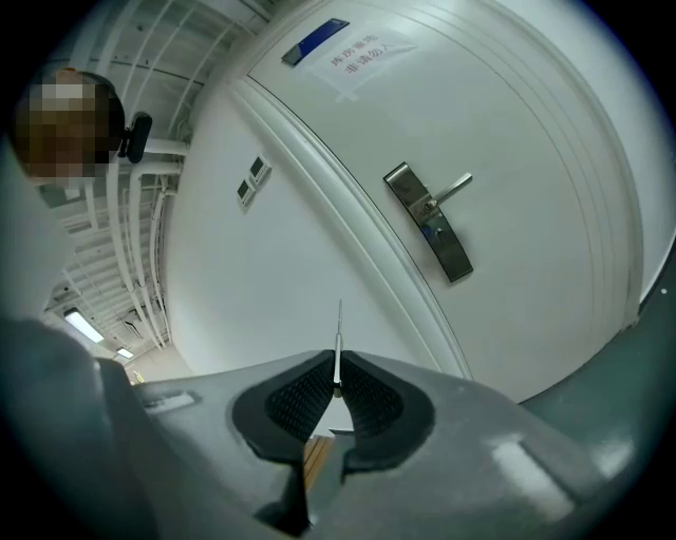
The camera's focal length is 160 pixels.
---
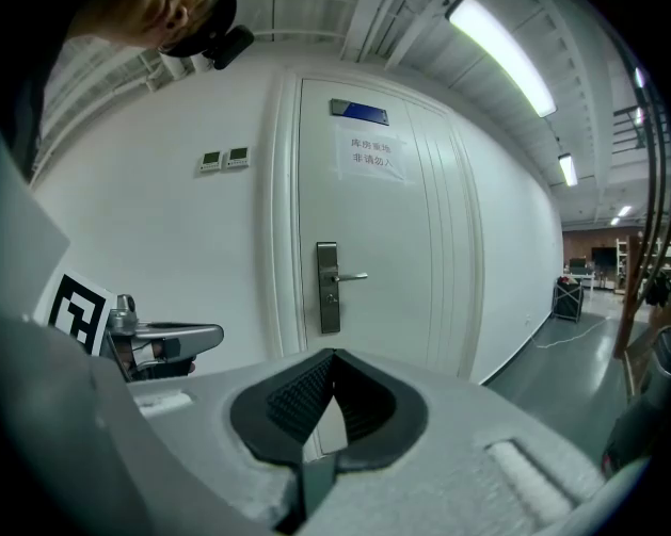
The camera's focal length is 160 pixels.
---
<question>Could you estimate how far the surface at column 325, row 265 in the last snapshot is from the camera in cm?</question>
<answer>around 55.3 cm</answer>
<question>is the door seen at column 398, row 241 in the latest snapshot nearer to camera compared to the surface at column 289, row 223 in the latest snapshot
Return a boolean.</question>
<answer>false</answer>
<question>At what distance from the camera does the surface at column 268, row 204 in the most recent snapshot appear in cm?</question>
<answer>around 49.3 cm</answer>
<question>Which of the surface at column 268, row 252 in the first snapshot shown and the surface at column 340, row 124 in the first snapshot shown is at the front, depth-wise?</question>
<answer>the surface at column 340, row 124 in the first snapshot shown</answer>
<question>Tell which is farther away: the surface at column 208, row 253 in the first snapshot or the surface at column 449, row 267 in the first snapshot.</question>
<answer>the surface at column 208, row 253 in the first snapshot</answer>
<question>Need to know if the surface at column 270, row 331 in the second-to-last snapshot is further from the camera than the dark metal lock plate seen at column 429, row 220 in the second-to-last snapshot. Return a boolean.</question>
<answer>true</answer>
